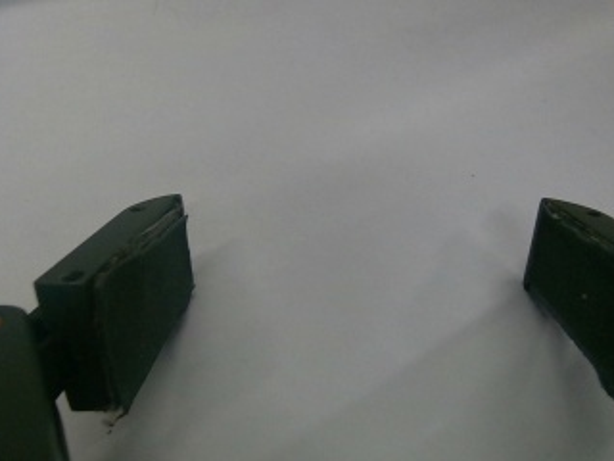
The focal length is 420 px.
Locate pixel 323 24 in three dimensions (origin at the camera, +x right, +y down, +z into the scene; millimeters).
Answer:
(7, -83, 168)

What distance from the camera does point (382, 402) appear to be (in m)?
0.089

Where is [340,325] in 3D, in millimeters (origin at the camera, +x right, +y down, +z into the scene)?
(8, 23, 99)

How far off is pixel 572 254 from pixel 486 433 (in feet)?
0.135

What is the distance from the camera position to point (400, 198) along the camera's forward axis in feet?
0.388

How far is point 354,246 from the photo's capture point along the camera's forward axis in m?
0.110

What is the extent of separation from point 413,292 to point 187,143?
0.083 meters

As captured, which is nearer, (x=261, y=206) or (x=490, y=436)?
(x=490, y=436)

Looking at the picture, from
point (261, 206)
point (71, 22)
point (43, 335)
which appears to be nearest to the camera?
point (43, 335)

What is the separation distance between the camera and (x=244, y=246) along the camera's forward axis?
11.1cm

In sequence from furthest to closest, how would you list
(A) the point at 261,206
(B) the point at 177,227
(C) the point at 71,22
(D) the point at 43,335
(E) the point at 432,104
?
(C) the point at 71,22 → (E) the point at 432,104 → (A) the point at 261,206 → (B) the point at 177,227 → (D) the point at 43,335

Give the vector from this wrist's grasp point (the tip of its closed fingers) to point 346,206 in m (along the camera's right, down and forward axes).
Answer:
(0.000, -0.002, 0.010)

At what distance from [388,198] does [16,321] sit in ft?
0.292

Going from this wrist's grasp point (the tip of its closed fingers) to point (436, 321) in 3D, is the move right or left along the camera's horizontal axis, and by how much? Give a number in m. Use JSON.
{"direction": "right", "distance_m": 0.020}

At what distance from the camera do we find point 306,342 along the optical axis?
0.317 feet

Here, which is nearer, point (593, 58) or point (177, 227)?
point (177, 227)

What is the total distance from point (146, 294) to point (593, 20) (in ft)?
0.661

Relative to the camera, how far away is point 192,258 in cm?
10.9

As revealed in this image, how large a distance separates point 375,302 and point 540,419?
0.142 feet

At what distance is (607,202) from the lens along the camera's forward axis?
11.6 centimetres

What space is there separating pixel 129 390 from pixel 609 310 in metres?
0.083

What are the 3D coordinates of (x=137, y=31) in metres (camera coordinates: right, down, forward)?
(-0.066, -0.078, 0.167)

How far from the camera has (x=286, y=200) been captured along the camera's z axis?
0.119 m

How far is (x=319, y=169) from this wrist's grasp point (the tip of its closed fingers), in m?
0.024

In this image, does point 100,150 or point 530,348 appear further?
point 100,150

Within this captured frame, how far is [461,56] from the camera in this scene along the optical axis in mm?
154

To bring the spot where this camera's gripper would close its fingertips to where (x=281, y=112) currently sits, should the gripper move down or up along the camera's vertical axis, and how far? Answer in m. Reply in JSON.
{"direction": "up", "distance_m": 0.035}
